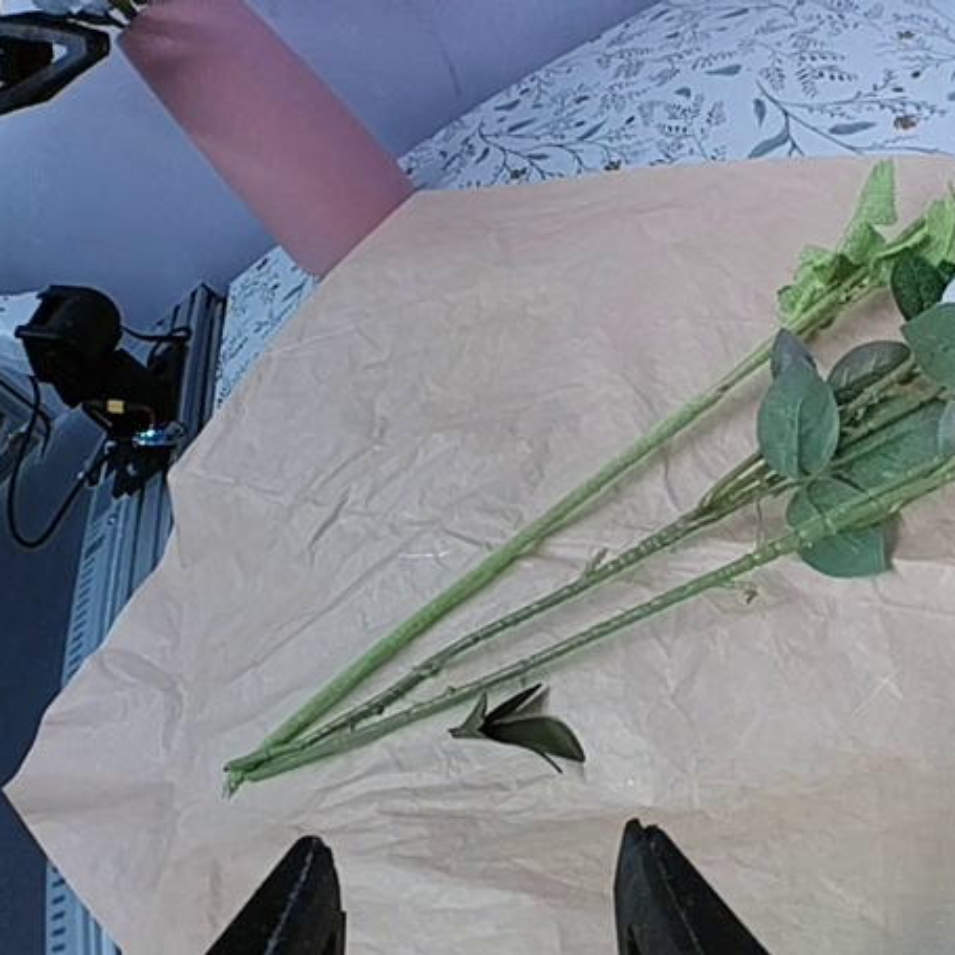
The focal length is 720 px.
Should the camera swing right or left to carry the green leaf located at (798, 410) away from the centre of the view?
left
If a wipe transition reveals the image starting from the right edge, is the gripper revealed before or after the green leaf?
after
